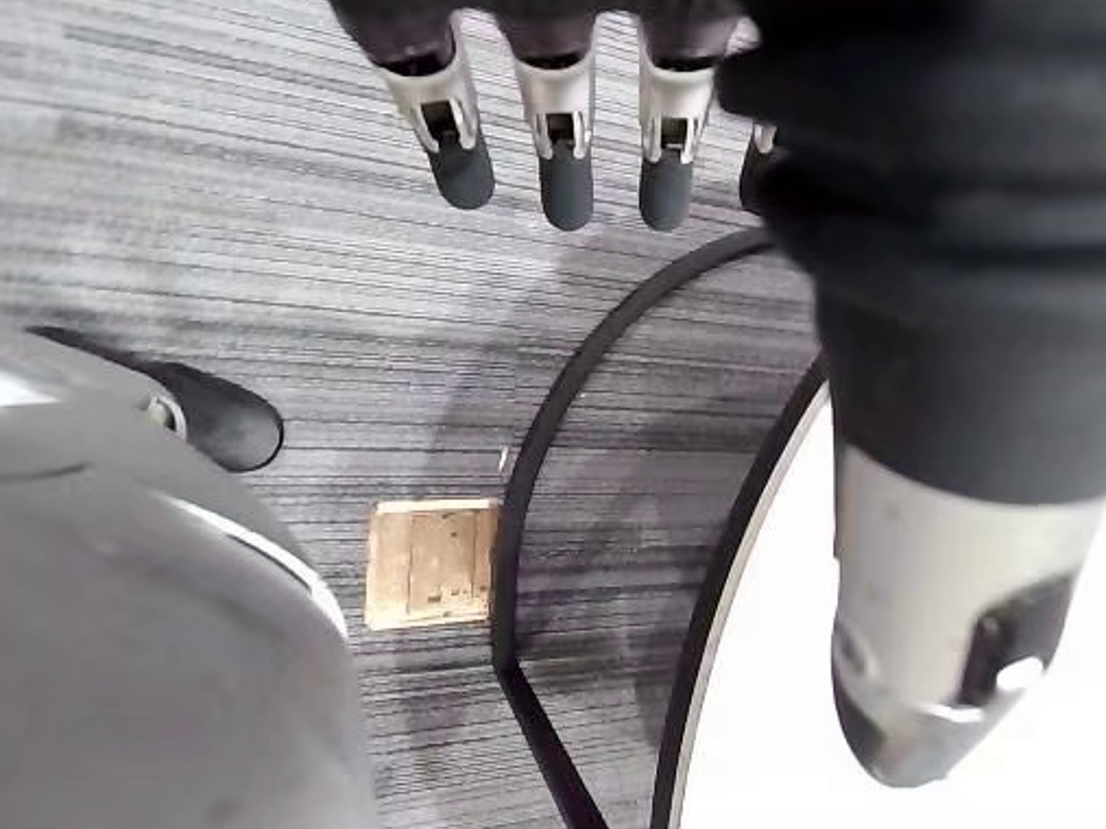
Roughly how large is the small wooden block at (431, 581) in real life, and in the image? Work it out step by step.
Physical size ≈ 10.5 cm
Opposite edges: (431, 502), (431, 625)
Size in the image = 625 − 502 = 123 px
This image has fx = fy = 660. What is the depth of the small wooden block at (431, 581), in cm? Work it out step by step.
Depth = focal length × physical size ÷ size in the image = 660 × 10.5 ÷ 123 = 56.3 cm
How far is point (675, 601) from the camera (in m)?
0.641
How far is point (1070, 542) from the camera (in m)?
0.066
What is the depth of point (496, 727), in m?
0.585
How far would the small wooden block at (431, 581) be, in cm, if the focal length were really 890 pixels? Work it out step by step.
Depth = focal length × physical size ÷ size in the image = 890 × 10.5 ÷ 123 = 76.0 cm
